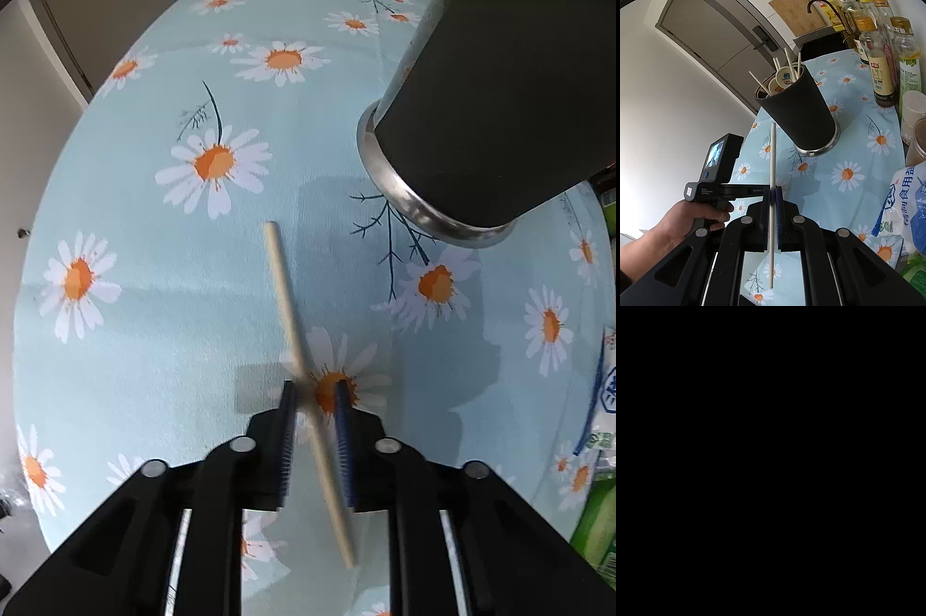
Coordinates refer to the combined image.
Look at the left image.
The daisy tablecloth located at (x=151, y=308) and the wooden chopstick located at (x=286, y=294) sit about 6.6 cm from each other.
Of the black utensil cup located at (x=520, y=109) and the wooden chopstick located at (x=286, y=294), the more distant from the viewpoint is the wooden chopstick.
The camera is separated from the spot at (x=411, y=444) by 13.1 cm.
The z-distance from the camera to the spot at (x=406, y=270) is 14.2 cm.
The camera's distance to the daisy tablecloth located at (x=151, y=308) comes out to 12.7 cm.
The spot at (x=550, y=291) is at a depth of 15.2 cm.
